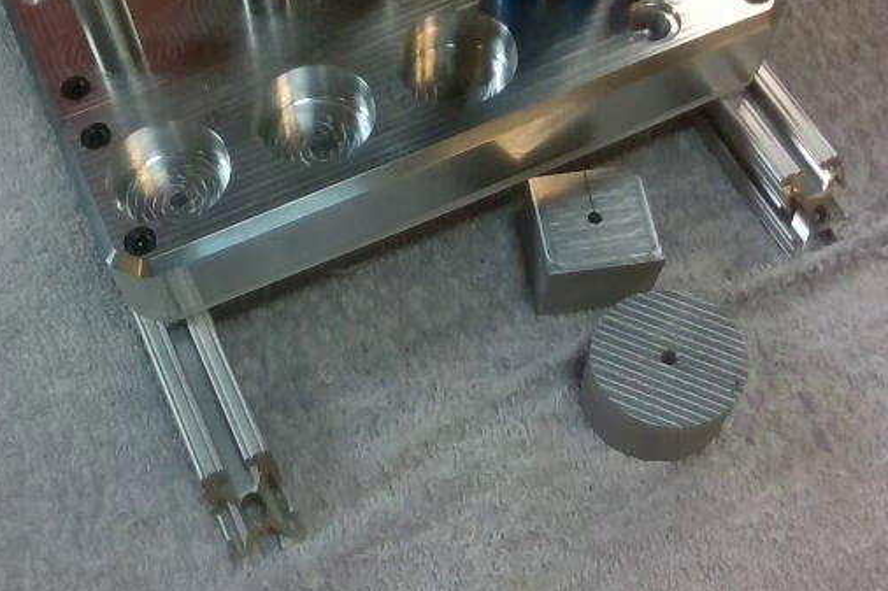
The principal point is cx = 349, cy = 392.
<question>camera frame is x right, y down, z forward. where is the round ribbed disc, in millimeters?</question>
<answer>102, -12, 344</answer>
